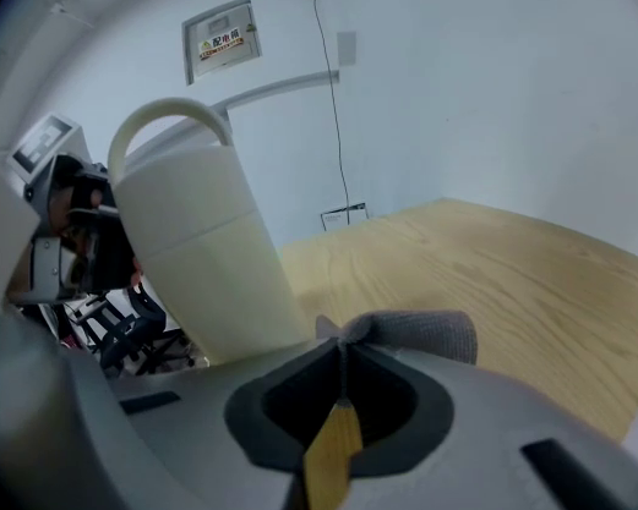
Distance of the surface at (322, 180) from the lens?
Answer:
About 101.4cm from the camera.
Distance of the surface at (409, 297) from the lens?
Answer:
About 19.7cm from the camera.
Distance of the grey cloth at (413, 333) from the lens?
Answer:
About 9.0cm from the camera.
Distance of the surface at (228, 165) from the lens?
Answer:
About 6.8cm from the camera.
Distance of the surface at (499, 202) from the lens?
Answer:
About 31.1cm from the camera.
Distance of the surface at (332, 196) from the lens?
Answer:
About 105.3cm from the camera.
